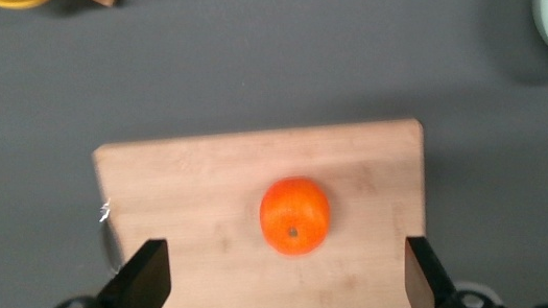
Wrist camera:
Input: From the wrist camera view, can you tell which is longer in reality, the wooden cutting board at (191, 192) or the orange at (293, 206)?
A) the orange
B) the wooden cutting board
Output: B)
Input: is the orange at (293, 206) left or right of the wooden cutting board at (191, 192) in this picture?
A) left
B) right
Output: B)
